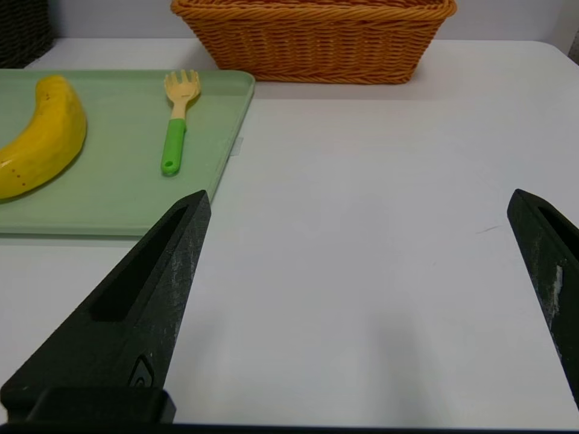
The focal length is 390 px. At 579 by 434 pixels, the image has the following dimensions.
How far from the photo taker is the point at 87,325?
7.4 centimetres

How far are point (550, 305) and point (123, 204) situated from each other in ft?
0.910

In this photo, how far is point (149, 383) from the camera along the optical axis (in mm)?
79

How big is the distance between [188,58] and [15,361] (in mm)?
421

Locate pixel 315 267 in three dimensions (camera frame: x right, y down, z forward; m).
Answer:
(0.016, 0.031, 0.241)

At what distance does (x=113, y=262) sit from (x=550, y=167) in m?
0.337

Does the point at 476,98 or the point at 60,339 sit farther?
the point at 476,98

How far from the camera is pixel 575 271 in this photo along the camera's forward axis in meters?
0.078

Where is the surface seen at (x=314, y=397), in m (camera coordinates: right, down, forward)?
(0.012, 0.085, 0.183)

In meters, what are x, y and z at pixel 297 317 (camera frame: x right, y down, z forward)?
(0.005, 0.056, 0.216)

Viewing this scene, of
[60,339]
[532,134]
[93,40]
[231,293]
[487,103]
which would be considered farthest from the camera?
[93,40]

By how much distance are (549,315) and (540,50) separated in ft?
1.860

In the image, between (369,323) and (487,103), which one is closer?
(369,323)

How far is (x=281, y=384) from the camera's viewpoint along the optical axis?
0.620 ft

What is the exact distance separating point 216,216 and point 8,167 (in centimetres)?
15.1

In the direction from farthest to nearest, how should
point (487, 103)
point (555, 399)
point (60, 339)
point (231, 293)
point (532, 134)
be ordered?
point (487, 103) > point (532, 134) > point (231, 293) > point (555, 399) > point (60, 339)

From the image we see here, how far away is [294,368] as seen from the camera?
195 mm

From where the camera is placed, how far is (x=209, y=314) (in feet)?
0.729

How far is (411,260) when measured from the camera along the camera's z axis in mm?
241

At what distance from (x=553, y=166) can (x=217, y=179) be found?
0.901 ft

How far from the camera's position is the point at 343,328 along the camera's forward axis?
209 millimetres

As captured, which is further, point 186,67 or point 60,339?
point 186,67

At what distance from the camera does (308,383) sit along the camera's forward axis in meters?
0.188
